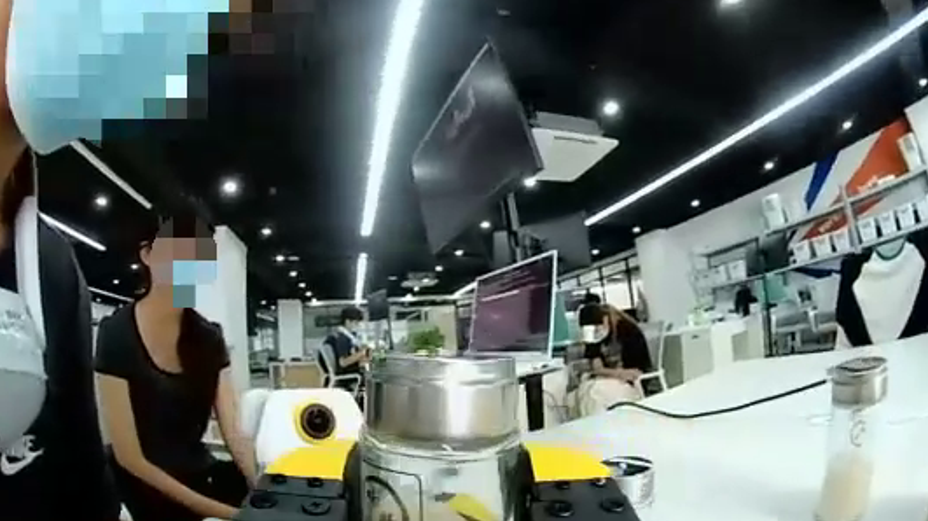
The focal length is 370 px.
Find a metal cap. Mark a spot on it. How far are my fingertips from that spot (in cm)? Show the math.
Where the fingertips would meet: pixel (469, 429), depth ≈ 12.8 cm
Metal cap: pixel (425, 397), depth ≈ 8.6 cm
Forward = object depth − fingertip depth = 8.6 − 12.8 = -4.2 cm
Right of the fingertips ≈ -1.4 cm
Down from the fingertips ≈ -2.7 cm
Distance = √(forward² + right² + down²) = √((-4.2)² + (-1.4)² + (-2.7)²) = 5.2 cm
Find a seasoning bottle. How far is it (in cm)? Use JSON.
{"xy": [439, 437], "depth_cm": 8.2}
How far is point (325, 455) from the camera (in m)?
0.091
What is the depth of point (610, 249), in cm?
558.8
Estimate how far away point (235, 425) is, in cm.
70.7
